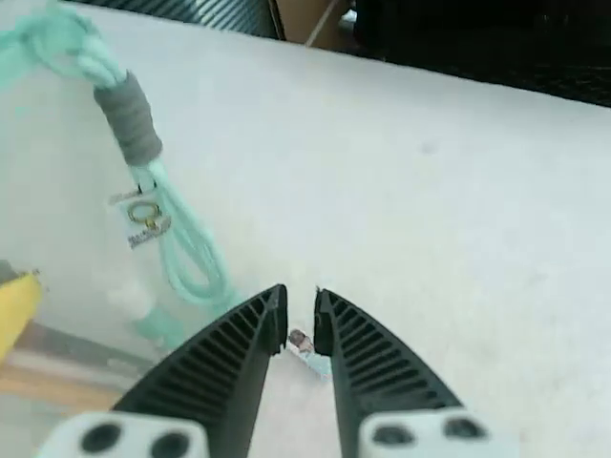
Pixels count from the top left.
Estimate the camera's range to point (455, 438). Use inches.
2.9
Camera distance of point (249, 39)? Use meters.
0.483
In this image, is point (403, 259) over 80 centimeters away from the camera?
no
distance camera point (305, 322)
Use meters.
0.288
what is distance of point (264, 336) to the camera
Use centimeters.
11.7
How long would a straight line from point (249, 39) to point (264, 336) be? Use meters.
0.443
